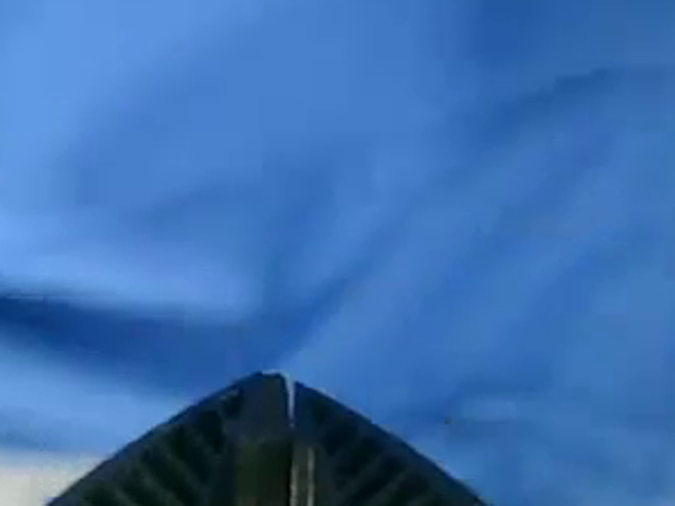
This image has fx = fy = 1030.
The distance between the lens and the spot at pixel (457, 53) is 0.143 metres.
The camera's distance to the spot at pixel (295, 504) comes out to 0.119 metres.
In the comparison between the spot at pixel (78, 135) and the spot at pixel (115, 470), the closer to the camera is the spot at pixel (115, 470).
The 3D distance between the spot at pixel (381, 500) and the spot at pixel (78, 135) comes to 0.077 metres.
Measured from the camera, the farther of the spot at pixel (381, 500) and the spot at pixel (340, 23) is the spot at pixel (340, 23).
A straight line from the spot at pixel (295, 504) to the spot at pixel (340, 23) would be 0.066 metres long.
The camera is separated from the spot at pixel (112, 103) by 0.152 metres.
